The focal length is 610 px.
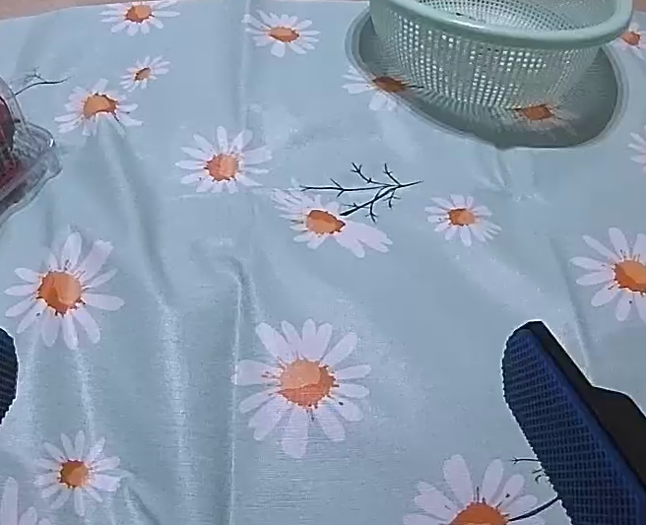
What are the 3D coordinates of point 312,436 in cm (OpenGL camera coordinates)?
(-0.3, -7.3, -24.8)

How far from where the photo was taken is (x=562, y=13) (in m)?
0.440

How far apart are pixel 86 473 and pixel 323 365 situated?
11.2 centimetres

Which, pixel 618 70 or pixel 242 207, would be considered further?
pixel 618 70

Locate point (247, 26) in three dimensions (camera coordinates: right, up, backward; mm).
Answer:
(-55, 177, -430)

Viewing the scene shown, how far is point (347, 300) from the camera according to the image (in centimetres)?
28.7

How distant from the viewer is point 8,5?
0.486 meters

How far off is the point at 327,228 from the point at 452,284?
0.072 meters

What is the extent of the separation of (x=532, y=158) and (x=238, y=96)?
19.4 centimetres

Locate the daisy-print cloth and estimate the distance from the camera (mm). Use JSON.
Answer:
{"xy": [258, 226], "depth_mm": 316}

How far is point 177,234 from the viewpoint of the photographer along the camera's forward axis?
1.003 ft

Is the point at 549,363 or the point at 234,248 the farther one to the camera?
the point at 234,248

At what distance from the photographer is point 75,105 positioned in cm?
37.6

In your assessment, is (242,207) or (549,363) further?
(242,207)

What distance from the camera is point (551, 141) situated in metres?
0.375

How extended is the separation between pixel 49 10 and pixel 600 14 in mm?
468

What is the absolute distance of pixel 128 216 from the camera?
31.0 cm

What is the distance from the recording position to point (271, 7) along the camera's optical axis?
1.500ft

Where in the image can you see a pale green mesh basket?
(490, 8)
